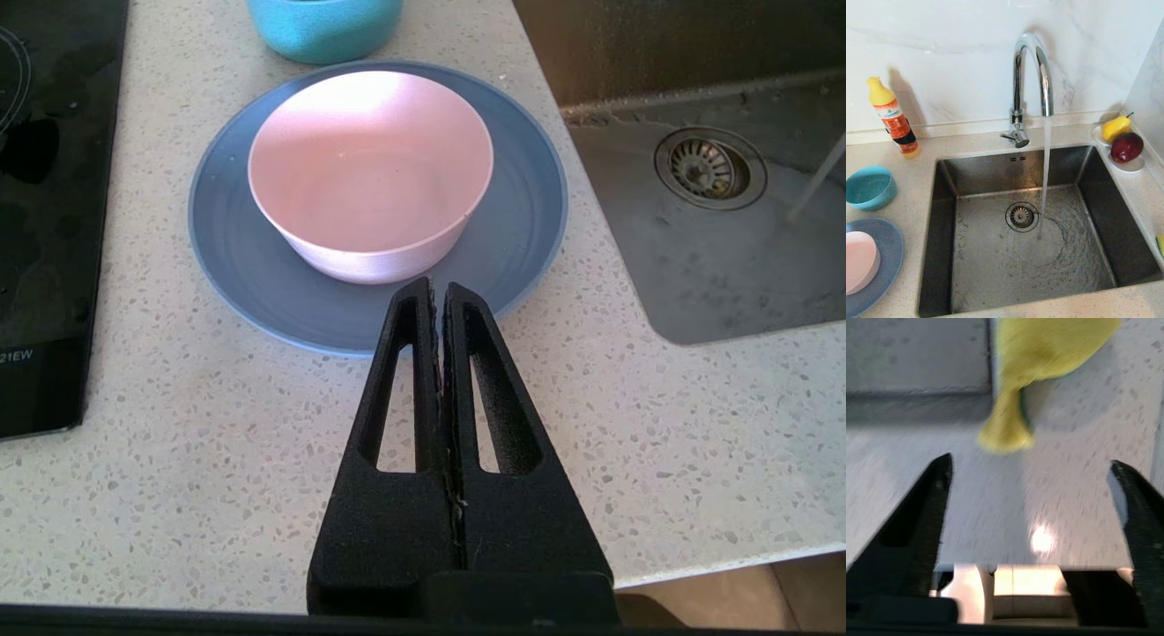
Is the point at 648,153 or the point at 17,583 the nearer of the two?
the point at 17,583

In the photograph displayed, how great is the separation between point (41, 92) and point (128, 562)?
12.32 inches

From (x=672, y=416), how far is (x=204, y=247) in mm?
225

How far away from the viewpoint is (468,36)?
38.0 cm

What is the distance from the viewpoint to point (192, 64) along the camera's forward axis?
0.37m

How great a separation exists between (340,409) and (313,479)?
0.111 ft

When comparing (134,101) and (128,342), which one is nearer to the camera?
(128,342)

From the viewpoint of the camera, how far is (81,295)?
0.912 feet

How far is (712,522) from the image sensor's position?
23.9cm

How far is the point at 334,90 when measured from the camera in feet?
0.97

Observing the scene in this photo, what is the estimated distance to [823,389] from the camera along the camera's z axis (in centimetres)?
26.9

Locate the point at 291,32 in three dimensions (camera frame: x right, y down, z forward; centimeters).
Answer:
(-8.2, -17.7, 35.1)

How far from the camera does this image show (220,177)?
29.2 cm

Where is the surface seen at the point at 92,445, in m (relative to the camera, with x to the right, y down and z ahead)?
(-0.150, 0.058, 0.246)

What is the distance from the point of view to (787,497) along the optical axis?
0.24m

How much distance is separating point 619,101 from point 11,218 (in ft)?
2.05

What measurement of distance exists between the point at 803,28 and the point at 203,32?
25.27 inches

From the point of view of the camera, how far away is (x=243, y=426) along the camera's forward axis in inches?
9.98

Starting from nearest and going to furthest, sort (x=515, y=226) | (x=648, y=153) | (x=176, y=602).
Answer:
(x=176, y=602) < (x=515, y=226) < (x=648, y=153)

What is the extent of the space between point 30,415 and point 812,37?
82.4 cm

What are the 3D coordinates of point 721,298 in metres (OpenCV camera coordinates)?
(0.281, -0.019, 0.566)

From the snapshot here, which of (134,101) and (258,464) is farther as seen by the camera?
(134,101)

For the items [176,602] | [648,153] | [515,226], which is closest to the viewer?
[176,602]
